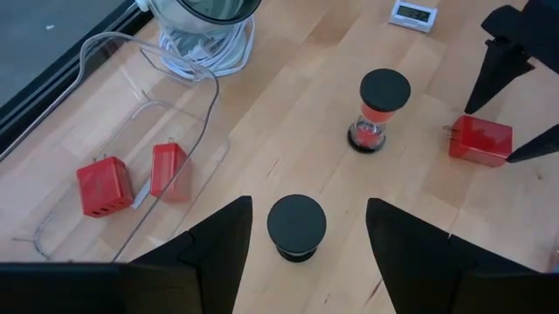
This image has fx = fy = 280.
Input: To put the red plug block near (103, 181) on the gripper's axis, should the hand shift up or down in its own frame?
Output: down
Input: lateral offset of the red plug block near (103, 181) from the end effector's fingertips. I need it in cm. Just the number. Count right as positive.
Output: -20.9
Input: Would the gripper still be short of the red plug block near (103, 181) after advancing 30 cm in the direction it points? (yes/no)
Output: No.
